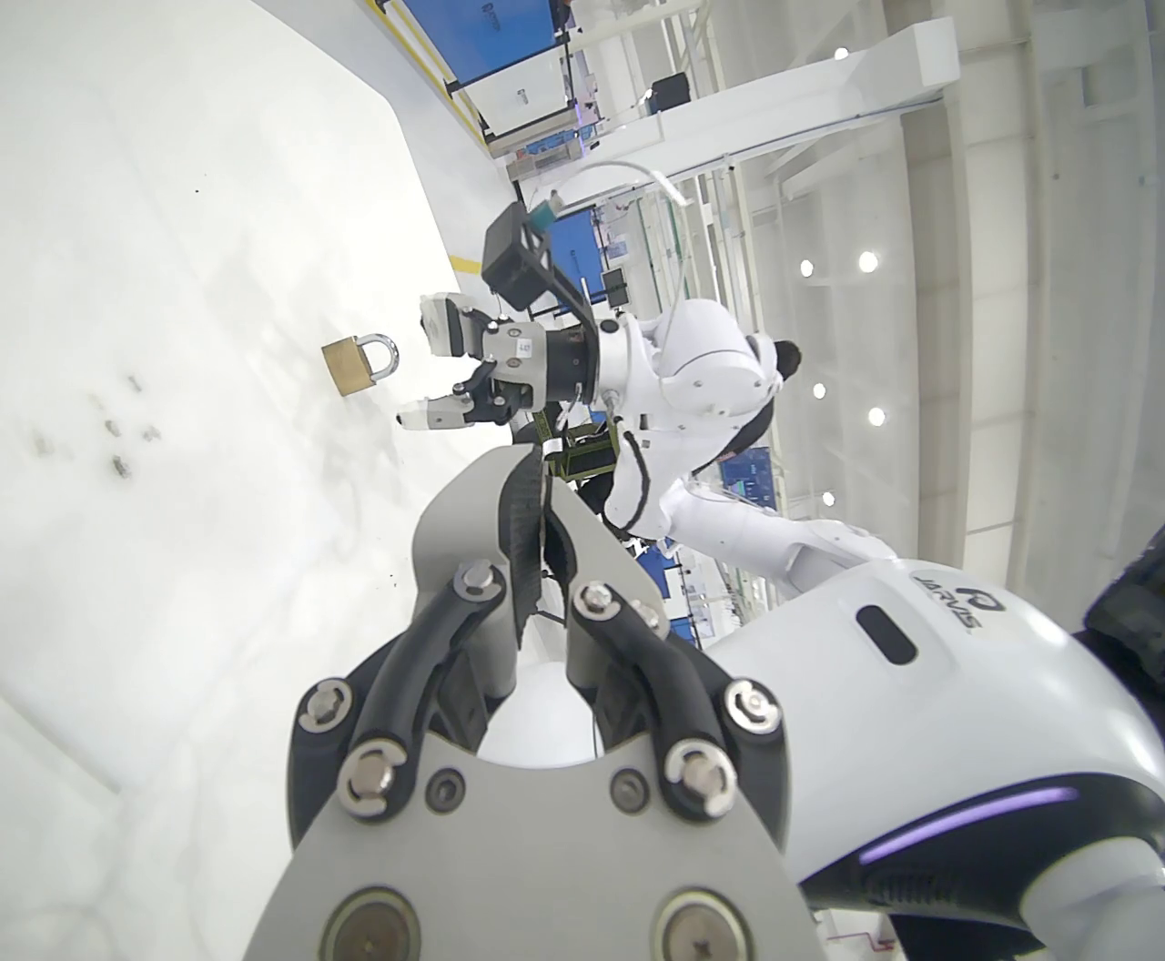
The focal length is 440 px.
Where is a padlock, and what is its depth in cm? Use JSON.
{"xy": [351, 363], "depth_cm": 37.1}
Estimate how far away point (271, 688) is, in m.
0.25
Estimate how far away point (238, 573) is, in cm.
24.5
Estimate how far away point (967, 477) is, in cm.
355.5
